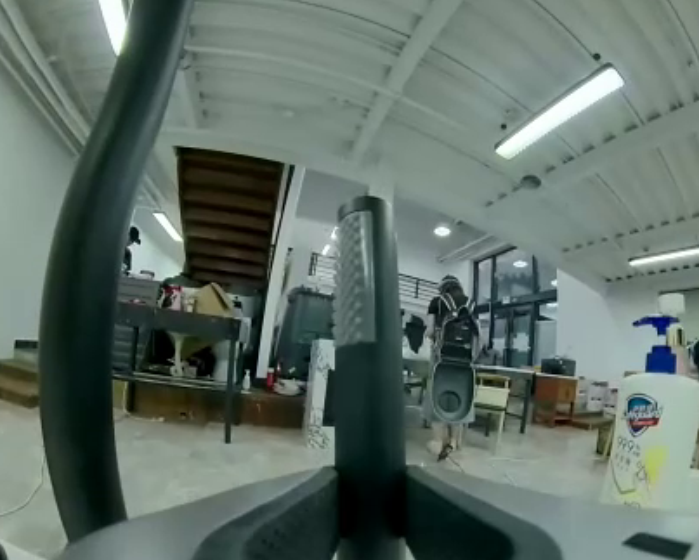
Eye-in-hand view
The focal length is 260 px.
How far into the scene is the point at (x=533, y=247), counting from the camera? -> About 3.51 m.
farther from camera: the point at (x=569, y=347) or the point at (x=124, y=394)? -> The point at (x=569, y=347).
The point at (x=526, y=397) and the point at (x=569, y=347): distance? -> About 3.50 m.
the depth at the point at (x=276, y=203)? -> About 3.30 m.
Estimate the camera's range to the point at (x=526, y=397). -> About 2.48 m.
